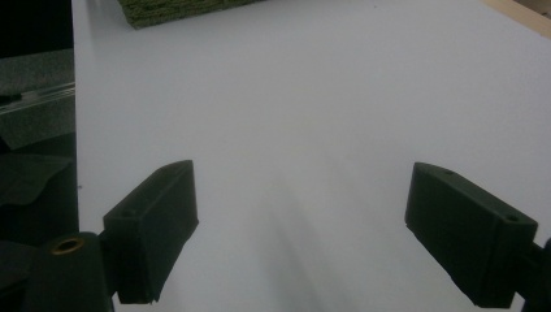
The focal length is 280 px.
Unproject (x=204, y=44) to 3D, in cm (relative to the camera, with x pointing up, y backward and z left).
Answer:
(12.3, -31.1, 7.8)

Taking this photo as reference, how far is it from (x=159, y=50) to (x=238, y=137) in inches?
6.12

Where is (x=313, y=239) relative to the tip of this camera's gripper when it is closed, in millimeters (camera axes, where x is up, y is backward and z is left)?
(-47, -69, -16)

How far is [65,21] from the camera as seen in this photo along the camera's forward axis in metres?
1.115

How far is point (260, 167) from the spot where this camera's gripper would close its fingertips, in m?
0.105

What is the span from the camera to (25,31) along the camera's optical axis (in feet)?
3.585

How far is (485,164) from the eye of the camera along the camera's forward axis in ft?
0.713

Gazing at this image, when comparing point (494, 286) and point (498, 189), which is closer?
point (494, 286)

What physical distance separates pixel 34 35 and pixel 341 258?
57.91 inches

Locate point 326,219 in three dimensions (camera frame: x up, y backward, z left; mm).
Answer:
(-42, -190, -35)

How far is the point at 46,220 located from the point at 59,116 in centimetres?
103.0

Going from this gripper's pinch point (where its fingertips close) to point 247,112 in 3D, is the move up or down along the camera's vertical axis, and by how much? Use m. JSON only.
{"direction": "up", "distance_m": 0.045}

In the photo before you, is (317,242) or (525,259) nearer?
(525,259)

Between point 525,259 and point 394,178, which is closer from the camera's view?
point 525,259

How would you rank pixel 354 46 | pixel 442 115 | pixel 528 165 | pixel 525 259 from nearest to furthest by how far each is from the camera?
pixel 525 259 → pixel 528 165 → pixel 442 115 → pixel 354 46

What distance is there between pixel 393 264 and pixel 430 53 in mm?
242

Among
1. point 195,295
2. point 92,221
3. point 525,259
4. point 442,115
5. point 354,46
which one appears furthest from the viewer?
point 354,46

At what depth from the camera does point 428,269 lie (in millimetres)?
170

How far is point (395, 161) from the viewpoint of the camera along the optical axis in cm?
21.9

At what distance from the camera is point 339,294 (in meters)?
0.162

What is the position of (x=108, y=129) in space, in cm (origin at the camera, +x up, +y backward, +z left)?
(2.3, -23.8, 14.1)

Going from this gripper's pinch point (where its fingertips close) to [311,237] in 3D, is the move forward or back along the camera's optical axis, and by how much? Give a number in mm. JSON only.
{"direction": "forward", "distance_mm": 70}

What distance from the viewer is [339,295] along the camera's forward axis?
161mm

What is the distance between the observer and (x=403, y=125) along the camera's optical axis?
0.792ft

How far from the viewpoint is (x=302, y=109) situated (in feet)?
0.827

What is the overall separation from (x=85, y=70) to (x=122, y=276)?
290 mm

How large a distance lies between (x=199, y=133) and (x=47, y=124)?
118.8cm
